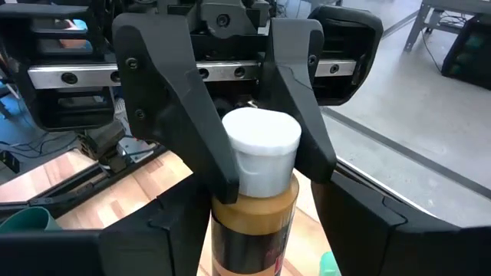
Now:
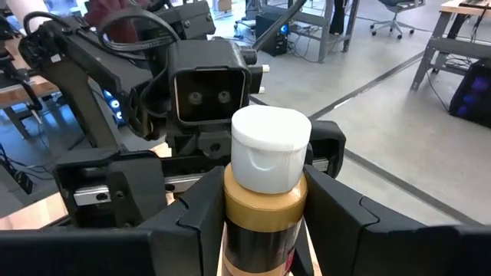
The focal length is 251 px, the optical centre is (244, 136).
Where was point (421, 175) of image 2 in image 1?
[413, 136]
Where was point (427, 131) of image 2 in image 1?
[420, 92]
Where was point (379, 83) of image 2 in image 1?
hidden
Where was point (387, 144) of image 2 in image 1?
[379, 107]
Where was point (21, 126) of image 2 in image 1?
[0, 105]
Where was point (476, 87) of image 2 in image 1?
[470, 45]
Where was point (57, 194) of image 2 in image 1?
[42, 166]
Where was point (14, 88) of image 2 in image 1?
out of view
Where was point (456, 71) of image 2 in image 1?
[449, 30]
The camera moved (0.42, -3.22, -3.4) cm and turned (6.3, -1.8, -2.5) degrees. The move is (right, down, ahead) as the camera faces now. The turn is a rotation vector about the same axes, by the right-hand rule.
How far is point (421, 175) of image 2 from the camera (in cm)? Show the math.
Same point in image 1: (413, 136)
Lens distortion: small
Without the rotation = (413, 136) rotated by (-6.3, 1.8, 2.5) degrees = (425, 172)
Disparity in x = 425 - 421 = 4 px, too small to triangulate
Estimated depth ≈ 177.0 cm
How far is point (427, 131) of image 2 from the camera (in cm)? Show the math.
Same point in image 1: (420, 92)
Lens distortion: small
Without the rotation = (420, 92) rotated by (-6.3, 1.8, 2.5) degrees = (431, 127)
Disparity in x = 431 - 427 = 4 px, too small to triangulate
Estimated depth ≈ 215.2 cm
